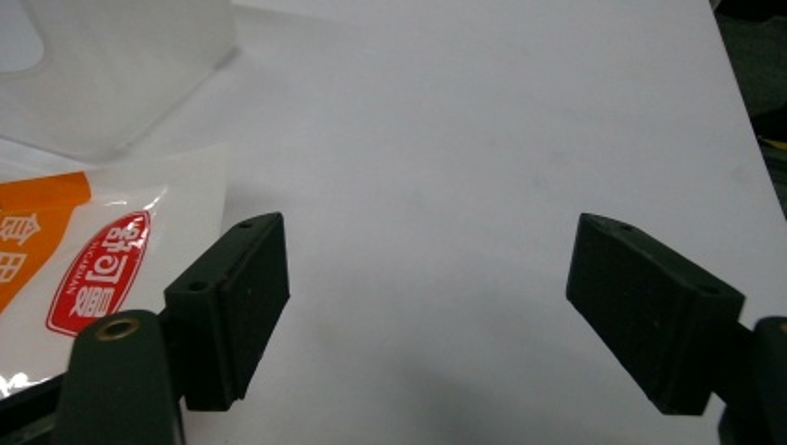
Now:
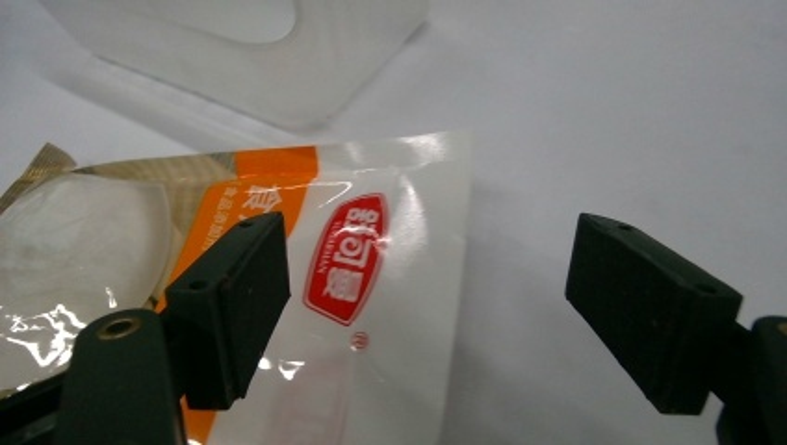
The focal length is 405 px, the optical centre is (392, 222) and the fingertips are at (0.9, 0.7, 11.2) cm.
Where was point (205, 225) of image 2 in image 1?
out of view
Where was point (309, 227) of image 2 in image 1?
[67, 250]
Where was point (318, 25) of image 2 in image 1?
[80, 52]
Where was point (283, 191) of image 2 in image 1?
[43, 219]
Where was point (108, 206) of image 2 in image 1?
out of view
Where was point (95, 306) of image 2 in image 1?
out of view
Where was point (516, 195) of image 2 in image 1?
[302, 201]
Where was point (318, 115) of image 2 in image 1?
[112, 143]
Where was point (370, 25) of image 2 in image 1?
[158, 51]
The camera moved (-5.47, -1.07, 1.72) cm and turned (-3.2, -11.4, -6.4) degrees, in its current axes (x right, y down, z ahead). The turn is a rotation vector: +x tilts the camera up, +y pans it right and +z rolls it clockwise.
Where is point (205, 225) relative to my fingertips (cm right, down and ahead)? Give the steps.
Same point in image 1: out of view, so can't triangulate
Estimated depth ≈ 16.1 cm
Right of the camera = (x - centre x) * depth / focal length = (205 - 392) * 16.1 / 405 = -7.4 cm
Down from the camera = (y - centre y) * depth / focal length = (225 - 222) * 16.1 / 405 = 0.1 cm
Offset = (right, down, depth) - fingertips = (-7.4, 0.1, 16.1) - (0.9, 0.7, 11.2) = (-8.3, -0.6, 4.9) cm
Would the fingertips close on that exact spot? no
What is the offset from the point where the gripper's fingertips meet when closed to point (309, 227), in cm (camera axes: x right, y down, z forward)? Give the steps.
Same point in image 1: (67, 250)
Lens distortion: small
With the camera's turn undone = (67, 250) rotated by (3.2, 11.4, 6.4) degrees = (183, 197)
Disparity in x = 183 - 309 = -126 px
Pixels from centre = 183 - 392 = -209 px
Depth = (focal length * move right - pixels from centre * move ahead) / disparity = (405 * (-5.47) - (-209) * 1.72) / (-126) = (-2215.35 - (-359.48)) / (-126) = -1855.87 / (-126) = 14.7 cm
Right of the camera = (x - centre x) * depth / focal length = (309 - 392) * 14.7 / 405 = -3.0 cm
Down from the camera = (y - centre y) * depth / focal length = (227 - 222) * 14.7 / 405 = 0.2 cm
Offset = (right, down, depth) - fingertips = (-3.0, 0.2, 14.7) - (0.9, 0.7, 11.2) = (-3.9, -0.5, 3.5) cm
Would the fingertips close on that exact spot? no
